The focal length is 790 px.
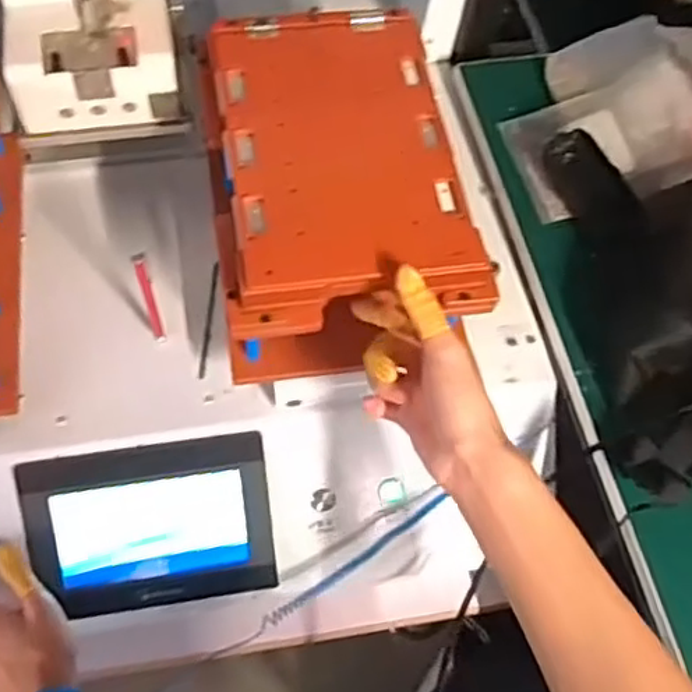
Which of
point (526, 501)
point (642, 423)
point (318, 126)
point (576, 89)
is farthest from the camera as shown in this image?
point (576, 89)

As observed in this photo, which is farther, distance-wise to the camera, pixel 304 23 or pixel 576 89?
pixel 576 89

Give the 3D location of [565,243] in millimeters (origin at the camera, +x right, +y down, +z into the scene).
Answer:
(196, -94, 722)

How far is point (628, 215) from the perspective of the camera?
0.71 m

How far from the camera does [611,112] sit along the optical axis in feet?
2.48

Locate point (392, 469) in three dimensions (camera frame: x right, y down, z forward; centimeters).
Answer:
(3.8, 10.4, 68.6)

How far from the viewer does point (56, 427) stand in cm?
63.1

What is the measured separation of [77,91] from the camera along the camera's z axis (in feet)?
1.97

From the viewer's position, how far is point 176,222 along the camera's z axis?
722mm

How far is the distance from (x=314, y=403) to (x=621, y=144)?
377 mm

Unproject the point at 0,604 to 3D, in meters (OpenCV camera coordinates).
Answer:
(-0.259, 0.192, 0.587)

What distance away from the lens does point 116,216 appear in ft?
2.37

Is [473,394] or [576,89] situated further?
[576,89]

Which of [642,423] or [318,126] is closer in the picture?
[318,126]

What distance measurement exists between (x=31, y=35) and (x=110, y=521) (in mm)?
501

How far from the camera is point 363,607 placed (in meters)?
0.77

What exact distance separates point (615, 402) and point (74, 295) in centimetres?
47.0

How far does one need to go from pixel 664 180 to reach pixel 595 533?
1.087 feet

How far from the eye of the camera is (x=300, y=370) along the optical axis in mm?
621

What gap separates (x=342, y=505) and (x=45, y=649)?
0.26 metres

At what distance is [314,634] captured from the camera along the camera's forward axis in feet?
2.53

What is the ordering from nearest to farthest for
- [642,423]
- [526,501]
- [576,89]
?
[526,501], [642,423], [576,89]

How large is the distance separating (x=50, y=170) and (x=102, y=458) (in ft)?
0.94
